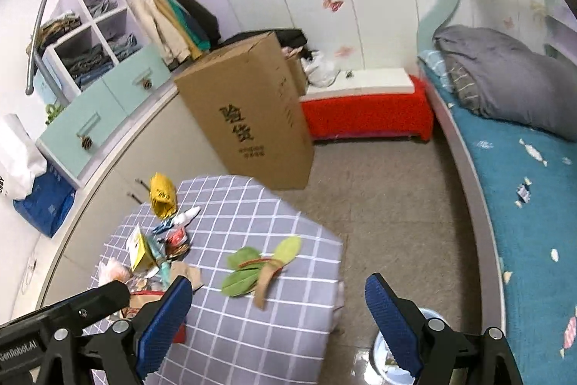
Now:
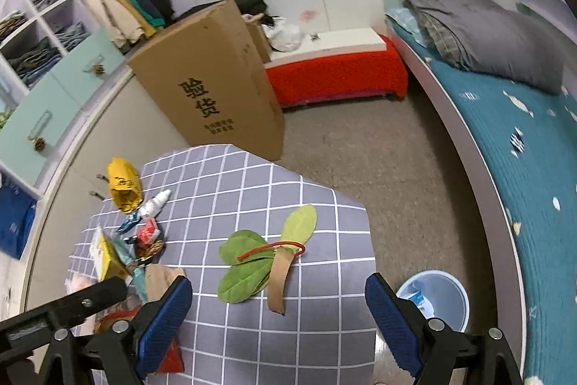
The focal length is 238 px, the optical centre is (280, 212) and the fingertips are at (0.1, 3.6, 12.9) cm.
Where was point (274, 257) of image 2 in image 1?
[262, 269]
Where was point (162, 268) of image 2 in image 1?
[184, 265]
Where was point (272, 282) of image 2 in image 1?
[259, 286]
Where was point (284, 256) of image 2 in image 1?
[269, 269]
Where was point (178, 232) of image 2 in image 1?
[201, 241]
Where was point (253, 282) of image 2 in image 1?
[246, 284]
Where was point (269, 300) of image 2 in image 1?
[255, 298]
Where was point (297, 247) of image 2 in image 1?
[281, 265]
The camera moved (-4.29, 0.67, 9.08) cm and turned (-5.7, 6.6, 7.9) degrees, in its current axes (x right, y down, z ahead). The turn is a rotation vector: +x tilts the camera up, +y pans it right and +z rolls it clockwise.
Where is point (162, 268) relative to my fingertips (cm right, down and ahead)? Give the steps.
Same point in image 1: (184, 265)
Lens distortion: significant, but it mostly cancels in the depth
With the camera's turn undone = (184, 265) rotated by (5.7, -6.6, -7.9) degrees = (160, 258)
Disparity in y = 258 − 268 = -10 px
Pixels from centre = 258 − 212 = 46 px
Depth = (focal length × move down − pixels from centre × move ahead) ÷ disparity = (238 × 0.67 − 46 × 9.08) ÷ (-10) = (159.46 − 417.68) ÷ (-10) = -258.22 ÷ (-10) = 25.8 cm
Right of the camera ≈ -14.2 cm
Down from the camera ≈ 6.8 cm
Offset = (right, down, depth) − fingertips = (-14.2, 6.8, 25.8) − (0.1, 3.6, 12.9) = (-14.3, 3.2, 12.9) cm
If I closed now, would that point be between the fingertips? no
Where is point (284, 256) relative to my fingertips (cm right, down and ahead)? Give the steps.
Same point in image 1: (269, 269)
Lens distortion: small
With the camera's turn undone = (269, 269) rotated by (5.7, -6.6, -7.9) degrees = (248, 248)
Disparity in x = 248 − 284 = -36 px
Pixels from centre = 248 − 280 = -32 px
Depth = (focal length × move right − pixels from centre × move ahead) ÷ disparity = (238 × (-4.29) − (-32) × 9.08) ÷ (-36) = (-1021.02 − (-290.56)) ÷ (-36) = -730.46 ÷ (-36) = 20.3 cm
Right of the camera = (x − centre x) × depth ÷ focal length = (284 − 280) × 20.3 ÷ 238 = 0.3 cm
Down from the camera = (y − centre y) × depth ÷ focal length = (256 − 212) × 20.3 ÷ 238 = 3.8 cm
Offset = (right, down, depth) − fingertips = (0.3, 3.8, 20.3) − (0.1, 3.6, 12.9) = (0.2, 0.2, 7.4) cm
If I closed now, would that point be between the fingertips? no
